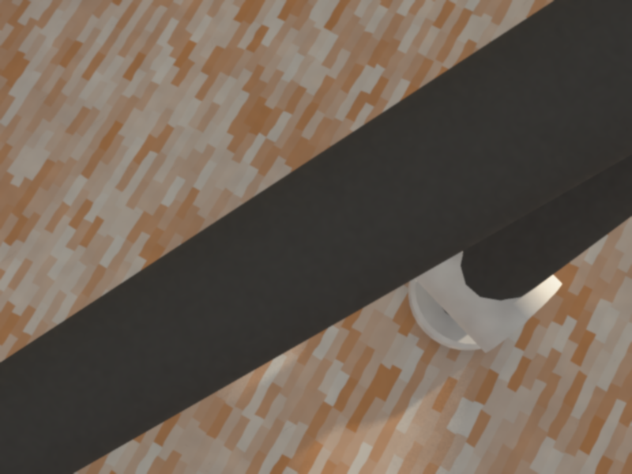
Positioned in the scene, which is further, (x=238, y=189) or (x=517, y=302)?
(x=238, y=189)

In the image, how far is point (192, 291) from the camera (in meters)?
0.254

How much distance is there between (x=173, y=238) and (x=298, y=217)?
435 mm

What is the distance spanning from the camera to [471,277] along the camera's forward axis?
48.5 centimetres

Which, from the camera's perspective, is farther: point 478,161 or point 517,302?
point 517,302

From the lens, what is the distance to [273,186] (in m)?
0.262

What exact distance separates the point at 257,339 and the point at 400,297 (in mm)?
387

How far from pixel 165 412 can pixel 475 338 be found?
11.76 inches

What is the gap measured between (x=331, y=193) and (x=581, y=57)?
0.092 meters

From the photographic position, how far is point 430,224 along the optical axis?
0.233 m

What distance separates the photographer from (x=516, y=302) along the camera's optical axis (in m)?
0.485

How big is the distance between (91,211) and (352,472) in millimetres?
353

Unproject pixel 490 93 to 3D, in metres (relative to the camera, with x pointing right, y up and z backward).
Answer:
(0.058, 0.047, -0.222)

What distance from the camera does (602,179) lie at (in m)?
0.342

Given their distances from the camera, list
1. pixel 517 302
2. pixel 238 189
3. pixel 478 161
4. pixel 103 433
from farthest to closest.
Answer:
1. pixel 238 189
2. pixel 517 302
3. pixel 103 433
4. pixel 478 161

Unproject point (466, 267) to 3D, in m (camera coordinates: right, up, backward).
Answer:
(0.109, -0.022, -0.488)

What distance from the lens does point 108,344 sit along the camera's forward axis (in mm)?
265

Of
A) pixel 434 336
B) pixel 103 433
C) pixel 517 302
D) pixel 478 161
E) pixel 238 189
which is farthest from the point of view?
pixel 238 189

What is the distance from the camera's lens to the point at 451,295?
1.659 ft

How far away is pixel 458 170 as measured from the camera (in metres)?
0.225

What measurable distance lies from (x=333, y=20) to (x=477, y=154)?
1.676ft

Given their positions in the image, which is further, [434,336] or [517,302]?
[434,336]

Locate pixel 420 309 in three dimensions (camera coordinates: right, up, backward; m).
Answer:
(0.092, -0.063, -0.591)
